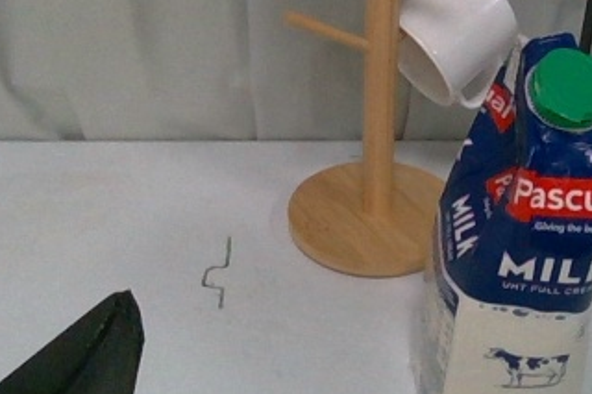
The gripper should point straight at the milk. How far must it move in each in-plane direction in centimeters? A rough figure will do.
right 5 / down 14
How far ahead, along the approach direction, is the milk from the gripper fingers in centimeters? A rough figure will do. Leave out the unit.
16
